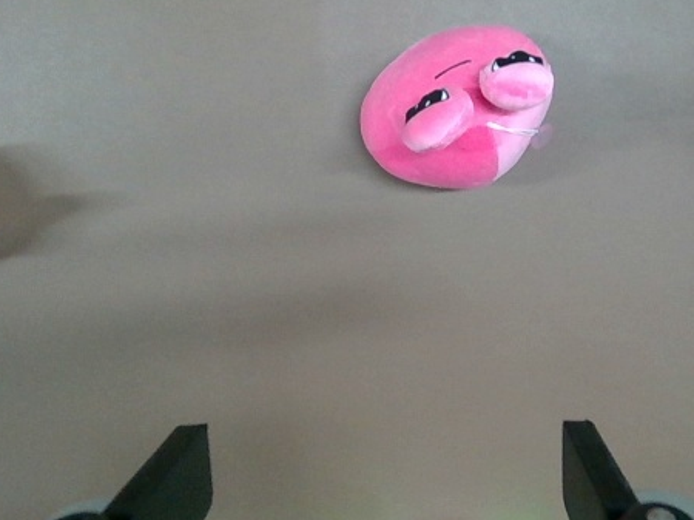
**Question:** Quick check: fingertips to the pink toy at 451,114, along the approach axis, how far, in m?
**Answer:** 0.307

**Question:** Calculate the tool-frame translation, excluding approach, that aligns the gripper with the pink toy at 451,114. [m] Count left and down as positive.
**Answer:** -0.033, -0.101

